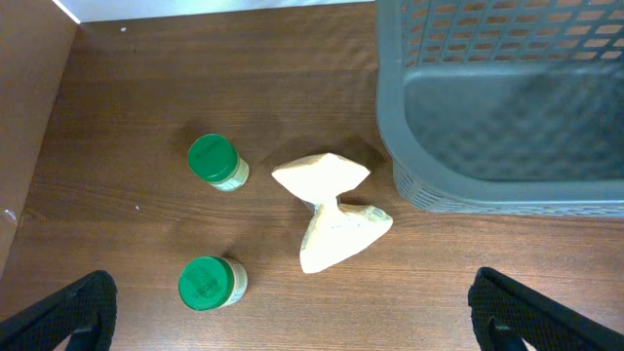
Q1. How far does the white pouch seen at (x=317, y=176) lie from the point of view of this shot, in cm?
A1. about 44.2 cm

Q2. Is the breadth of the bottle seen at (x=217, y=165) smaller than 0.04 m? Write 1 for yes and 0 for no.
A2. 0

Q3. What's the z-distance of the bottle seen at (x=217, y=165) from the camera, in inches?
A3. about 17.3 in

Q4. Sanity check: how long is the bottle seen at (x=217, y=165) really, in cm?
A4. about 9.6 cm

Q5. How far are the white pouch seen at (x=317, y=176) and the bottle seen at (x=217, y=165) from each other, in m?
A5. about 0.139 m

